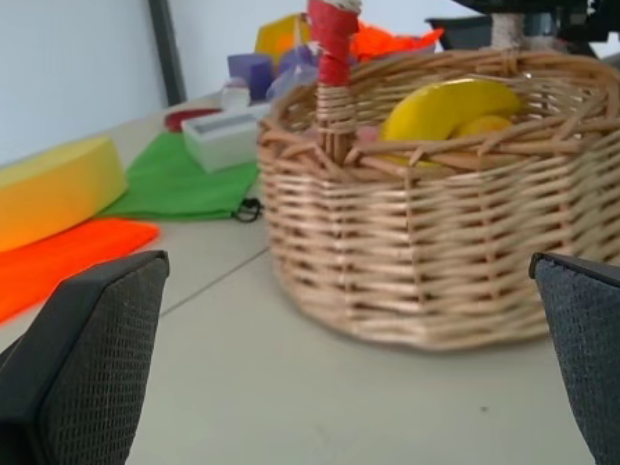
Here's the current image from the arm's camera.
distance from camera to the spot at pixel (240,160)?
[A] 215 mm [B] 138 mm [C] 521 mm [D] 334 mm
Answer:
C
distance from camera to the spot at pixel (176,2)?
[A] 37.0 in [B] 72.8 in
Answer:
A
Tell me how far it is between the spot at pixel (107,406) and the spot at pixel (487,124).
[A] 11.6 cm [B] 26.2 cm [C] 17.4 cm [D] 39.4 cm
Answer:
B
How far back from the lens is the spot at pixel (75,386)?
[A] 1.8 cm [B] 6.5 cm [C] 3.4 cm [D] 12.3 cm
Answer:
B
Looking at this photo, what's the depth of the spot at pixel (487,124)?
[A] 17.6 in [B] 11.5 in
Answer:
B
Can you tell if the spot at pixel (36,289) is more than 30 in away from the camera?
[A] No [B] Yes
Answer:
A
